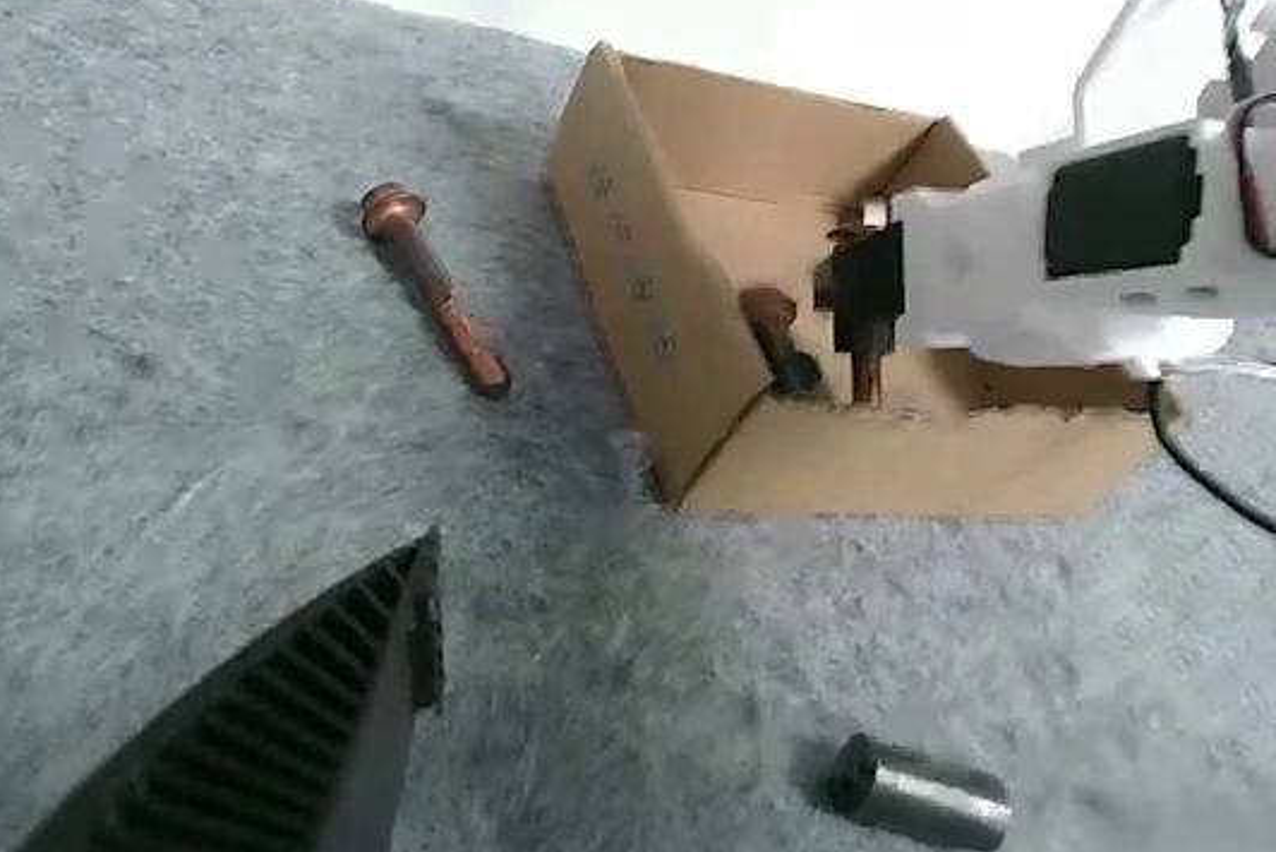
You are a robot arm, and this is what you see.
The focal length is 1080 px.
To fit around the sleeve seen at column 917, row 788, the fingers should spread 0.017m.
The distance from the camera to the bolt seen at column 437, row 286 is 0.306m.
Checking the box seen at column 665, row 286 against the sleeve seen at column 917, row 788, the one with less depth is the sleeve.
